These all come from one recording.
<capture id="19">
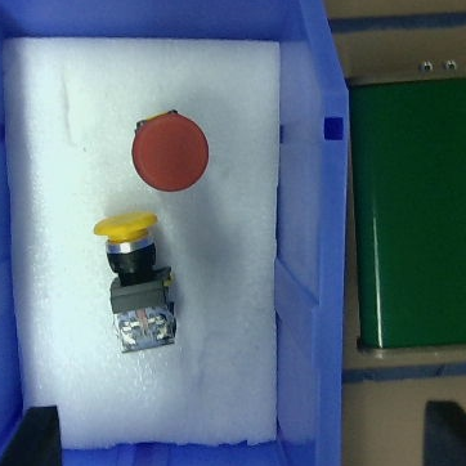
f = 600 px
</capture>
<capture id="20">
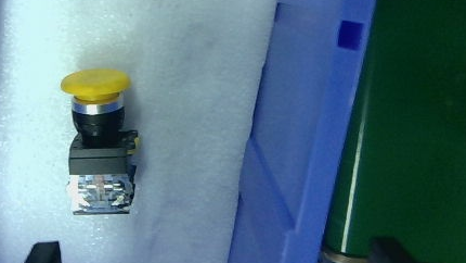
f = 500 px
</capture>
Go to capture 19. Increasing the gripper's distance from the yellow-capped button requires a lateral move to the right.
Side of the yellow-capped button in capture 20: left.
